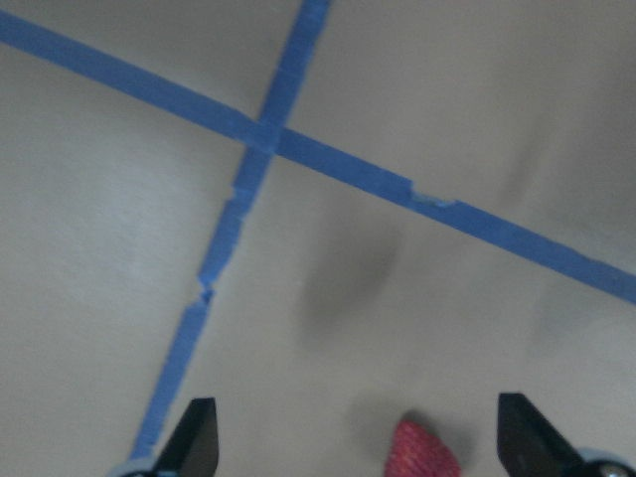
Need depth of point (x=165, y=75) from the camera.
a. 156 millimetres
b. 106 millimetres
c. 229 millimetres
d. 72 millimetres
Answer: a. 156 millimetres
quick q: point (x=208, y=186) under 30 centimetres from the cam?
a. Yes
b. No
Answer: a. Yes
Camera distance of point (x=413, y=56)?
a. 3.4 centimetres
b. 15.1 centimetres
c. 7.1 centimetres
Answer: b. 15.1 centimetres
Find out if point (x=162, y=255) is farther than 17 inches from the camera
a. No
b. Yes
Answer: a. No
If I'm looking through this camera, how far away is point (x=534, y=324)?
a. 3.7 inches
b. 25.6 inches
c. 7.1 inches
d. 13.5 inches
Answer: c. 7.1 inches
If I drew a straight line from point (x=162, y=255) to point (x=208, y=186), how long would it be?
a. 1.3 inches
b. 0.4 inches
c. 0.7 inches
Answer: a. 1.3 inches
